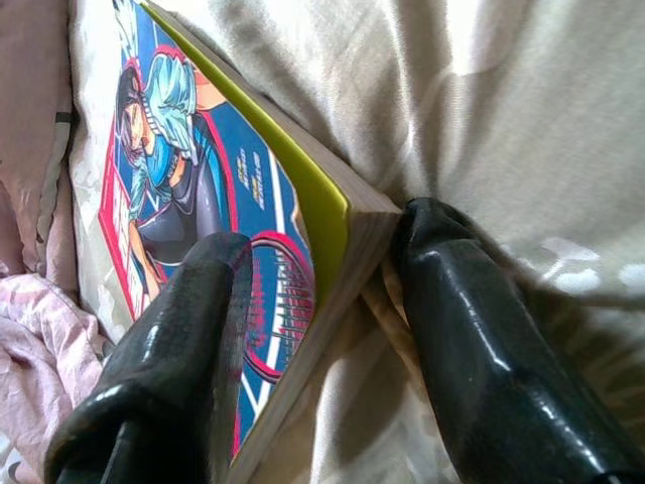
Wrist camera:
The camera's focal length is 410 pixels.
**Question:** How far into the scene is the book near (192, 193), counting from the camera?
**Answer:** 15 centimetres.

**Question:** If you measured from the camera, would point (541, 102) or point (417, 195) be closer?
**Answer:** Point (541, 102).

**Question:** Can you tell how far point (148, 234) is from the camera?
**Answer:** 20 centimetres.

**Question:** What's the z-distance of point (567, 267) from the camera?
**Answer:** 7 centimetres.

**Question:** Given point (343, 390) and point (142, 135), return the one closer to the camera.
**Answer:** Point (343, 390).

**Question:** how far is it the book near (192, 193) to point (148, 234)
**Answer:** 6 centimetres.

